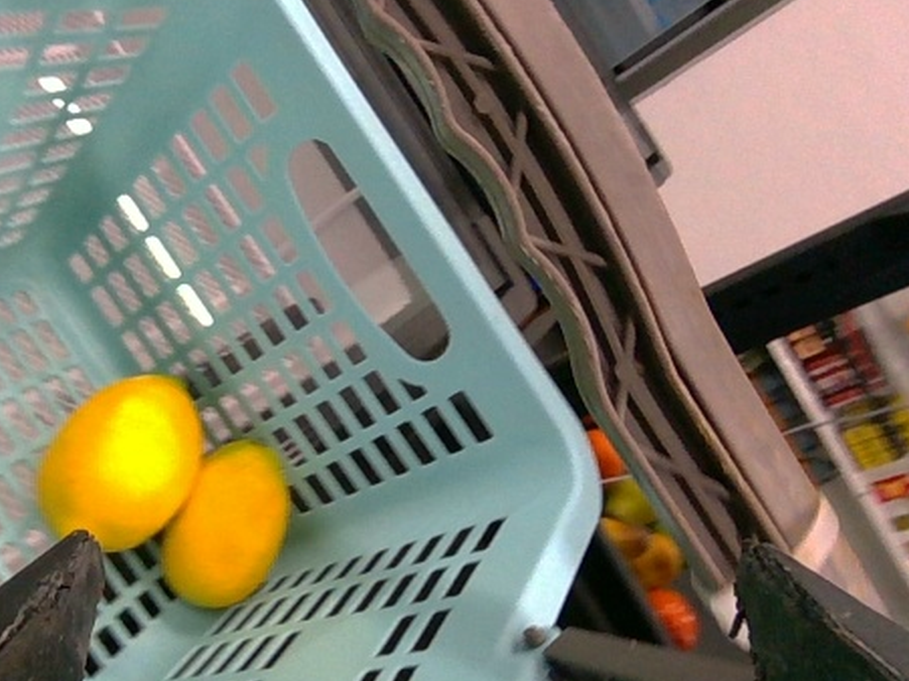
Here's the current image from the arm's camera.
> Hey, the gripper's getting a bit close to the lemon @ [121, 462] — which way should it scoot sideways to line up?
left
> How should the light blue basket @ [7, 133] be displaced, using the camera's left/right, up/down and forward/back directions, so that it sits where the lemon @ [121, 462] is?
34 mm to the right / 130 mm down / 40 mm forward
